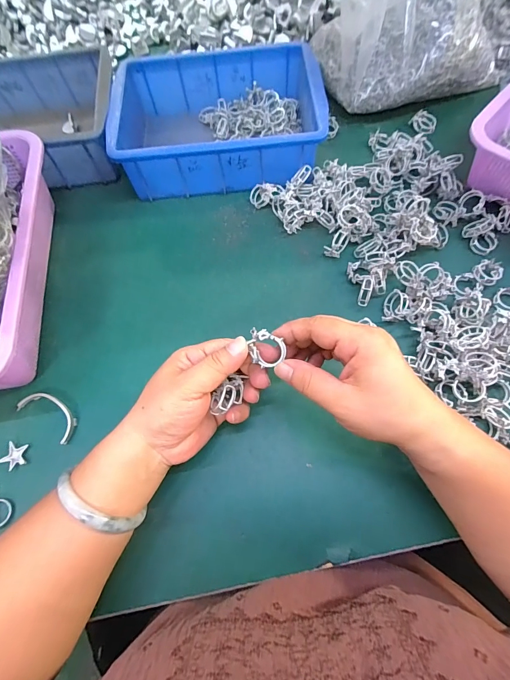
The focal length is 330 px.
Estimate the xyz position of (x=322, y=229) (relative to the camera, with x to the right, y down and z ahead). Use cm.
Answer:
(7.9, -12.8, 38.2)

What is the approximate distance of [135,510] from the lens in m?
0.242

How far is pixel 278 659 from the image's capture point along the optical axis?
0.174 m

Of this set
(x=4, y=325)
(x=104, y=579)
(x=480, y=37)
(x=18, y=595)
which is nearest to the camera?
(x=18, y=595)

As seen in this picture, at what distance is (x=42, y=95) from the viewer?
46.8 cm

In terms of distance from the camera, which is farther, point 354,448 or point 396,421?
point 354,448

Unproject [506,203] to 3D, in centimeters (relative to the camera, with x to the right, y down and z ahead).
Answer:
(27.3, -14.8, 35.7)

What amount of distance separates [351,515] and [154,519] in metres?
0.164

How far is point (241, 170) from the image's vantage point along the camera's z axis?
0.388 meters

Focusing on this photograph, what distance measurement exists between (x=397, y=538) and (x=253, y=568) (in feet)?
0.384

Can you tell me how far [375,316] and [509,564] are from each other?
215 millimetres

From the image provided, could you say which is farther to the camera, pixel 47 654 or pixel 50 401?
pixel 50 401

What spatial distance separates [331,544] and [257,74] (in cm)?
54.5

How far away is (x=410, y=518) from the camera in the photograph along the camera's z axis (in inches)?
10.58

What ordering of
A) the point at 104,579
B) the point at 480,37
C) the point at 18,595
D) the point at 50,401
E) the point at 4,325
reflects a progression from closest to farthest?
the point at 18,595, the point at 104,579, the point at 4,325, the point at 50,401, the point at 480,37

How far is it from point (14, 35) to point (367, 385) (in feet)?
2.397

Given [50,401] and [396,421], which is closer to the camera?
[396,421]

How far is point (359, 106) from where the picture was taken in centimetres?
42.8

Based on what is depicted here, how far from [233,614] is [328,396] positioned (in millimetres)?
148

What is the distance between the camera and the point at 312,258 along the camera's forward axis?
37.3 cm

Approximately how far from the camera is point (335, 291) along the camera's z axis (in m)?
0.357

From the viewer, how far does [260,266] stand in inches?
14.72

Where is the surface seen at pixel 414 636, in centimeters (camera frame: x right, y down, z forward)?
(8.7, 16.1, 17.9)
